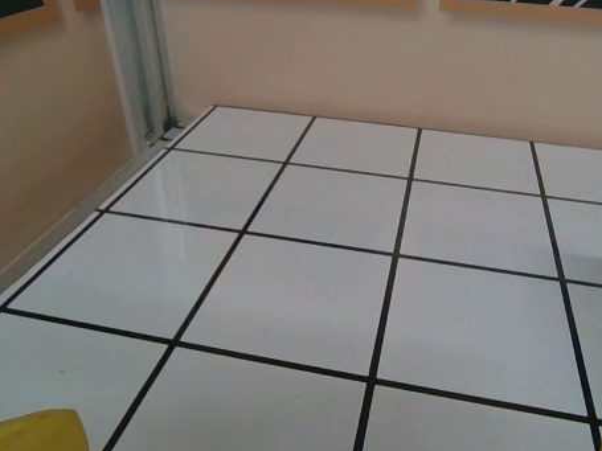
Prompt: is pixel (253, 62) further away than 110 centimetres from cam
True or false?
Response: false

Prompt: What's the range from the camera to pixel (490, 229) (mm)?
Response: around 345 millimetres

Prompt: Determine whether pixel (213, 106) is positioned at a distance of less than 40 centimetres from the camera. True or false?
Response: false

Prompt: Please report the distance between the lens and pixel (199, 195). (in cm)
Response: around 38.2 centimetres

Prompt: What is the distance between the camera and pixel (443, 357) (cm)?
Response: around 25.1 centimetres

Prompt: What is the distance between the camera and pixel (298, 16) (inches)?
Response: around 18.3 inches

